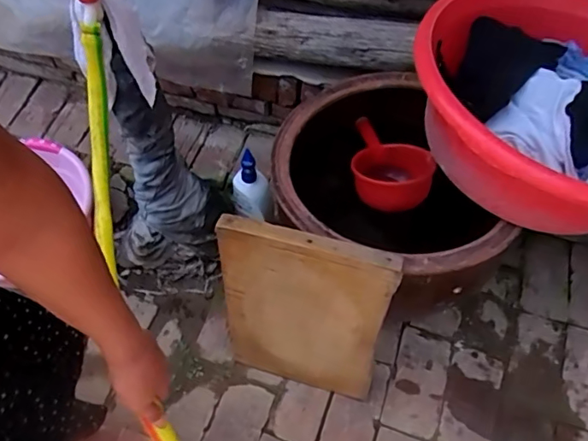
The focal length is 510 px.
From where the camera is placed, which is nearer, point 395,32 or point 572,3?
point 572,3

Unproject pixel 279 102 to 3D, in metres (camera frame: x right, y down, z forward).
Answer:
(-0.044, -0.348, 1.510)

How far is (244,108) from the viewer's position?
160.2 cm

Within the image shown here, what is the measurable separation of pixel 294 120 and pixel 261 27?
38.4 cm

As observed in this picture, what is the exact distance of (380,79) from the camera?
1.126 metres

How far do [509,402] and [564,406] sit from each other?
12.6 cm

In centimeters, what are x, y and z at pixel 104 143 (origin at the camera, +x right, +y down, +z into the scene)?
(-28.1, -11.5, 76.1)

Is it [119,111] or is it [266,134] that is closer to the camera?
[119,111]

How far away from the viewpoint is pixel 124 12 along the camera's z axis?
2.494ft

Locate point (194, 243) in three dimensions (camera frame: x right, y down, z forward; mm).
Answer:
(-245, 56, 1263)

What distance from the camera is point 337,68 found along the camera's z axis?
1.307m

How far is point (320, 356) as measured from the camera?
42.68 inches

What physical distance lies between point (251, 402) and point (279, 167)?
56.1cm

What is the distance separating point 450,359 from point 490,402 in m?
0.124

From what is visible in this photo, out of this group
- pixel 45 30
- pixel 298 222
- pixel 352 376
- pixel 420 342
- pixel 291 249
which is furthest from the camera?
pixel 45 30

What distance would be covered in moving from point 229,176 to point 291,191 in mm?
620

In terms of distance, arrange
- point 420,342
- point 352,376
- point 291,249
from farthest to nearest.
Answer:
1. point 420,342
2. point 352,376
3. point 291,249

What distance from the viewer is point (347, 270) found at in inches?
33.11

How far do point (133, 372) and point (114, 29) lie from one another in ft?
1.669

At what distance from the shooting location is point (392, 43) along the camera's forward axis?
3.958 ft

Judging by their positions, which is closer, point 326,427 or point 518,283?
point 326,427

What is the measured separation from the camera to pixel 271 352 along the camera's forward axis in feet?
3.695

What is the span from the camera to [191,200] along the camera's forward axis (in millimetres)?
1185
